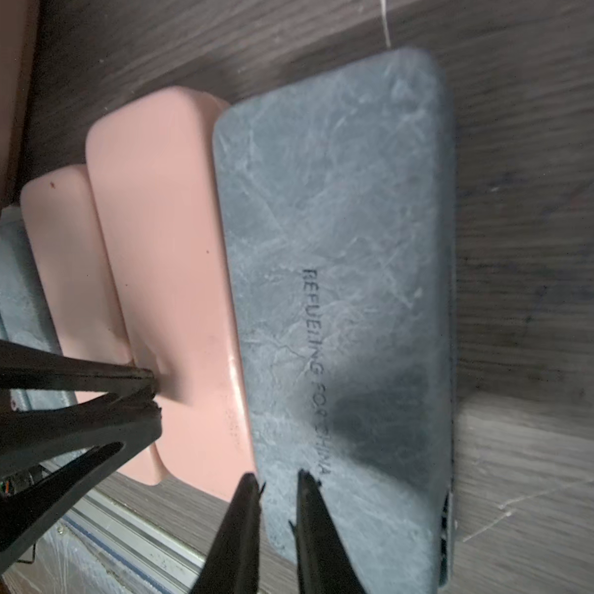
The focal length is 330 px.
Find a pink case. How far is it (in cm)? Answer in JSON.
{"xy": [151, 143], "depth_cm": 11.6}
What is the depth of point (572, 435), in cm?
10.2
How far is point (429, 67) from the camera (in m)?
0.07
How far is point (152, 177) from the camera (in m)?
0.12
